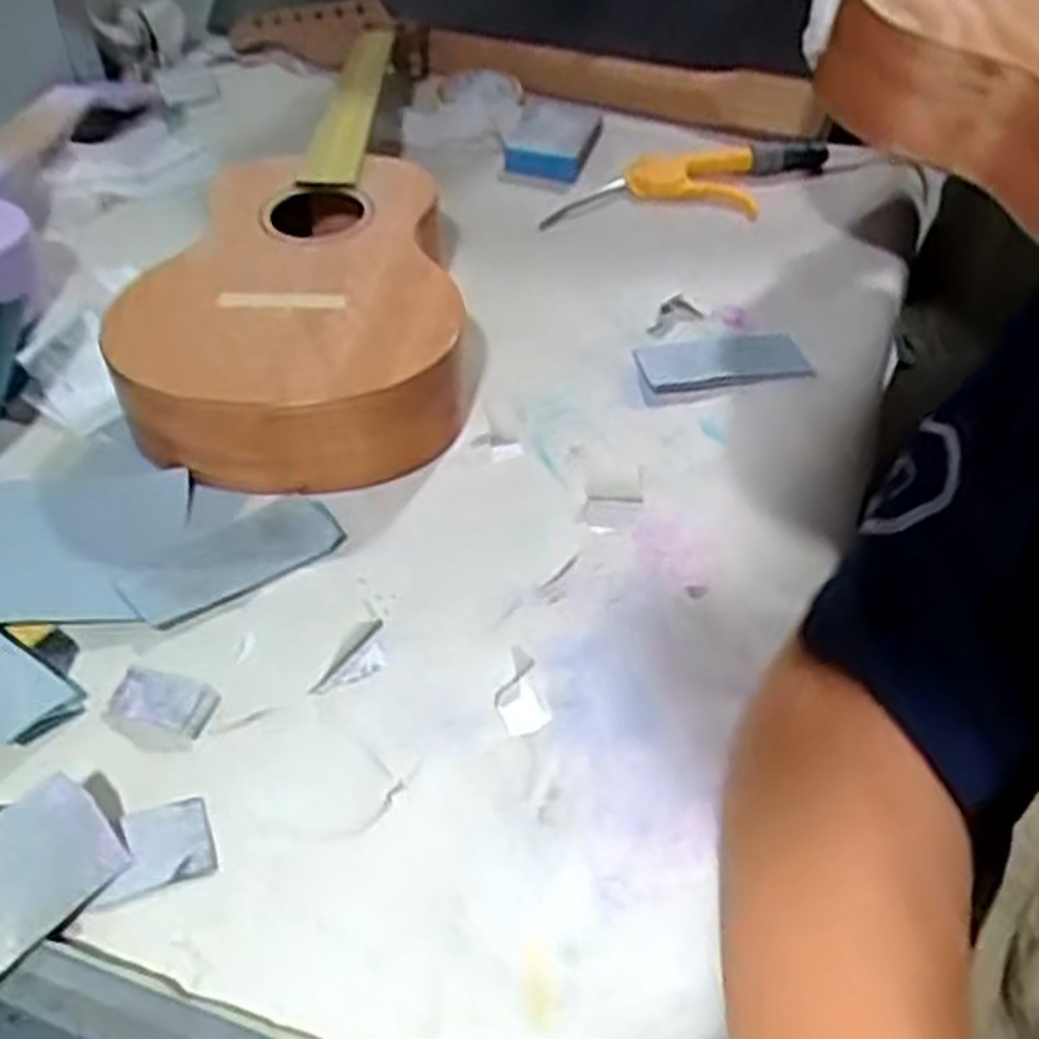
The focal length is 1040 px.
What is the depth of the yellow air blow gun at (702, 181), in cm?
93.2
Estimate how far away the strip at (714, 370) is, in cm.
75.6
